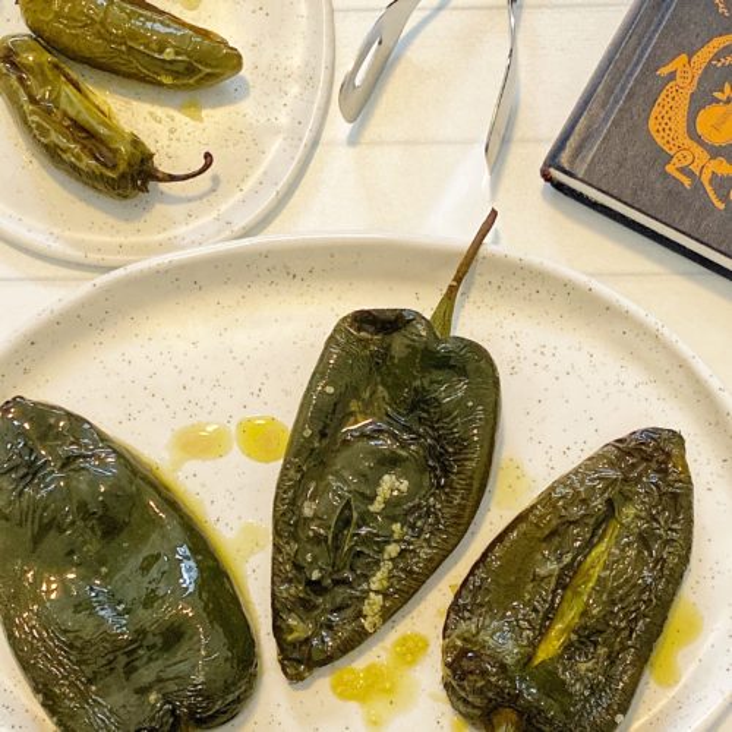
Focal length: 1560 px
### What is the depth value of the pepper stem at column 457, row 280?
20.1 in.

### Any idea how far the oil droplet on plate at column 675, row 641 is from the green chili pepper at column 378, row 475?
The distance is about 4.3 in.

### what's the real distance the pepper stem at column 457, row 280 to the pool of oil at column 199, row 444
About 3.9 in apart.

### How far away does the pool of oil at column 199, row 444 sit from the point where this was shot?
Maybe 20.1 in.

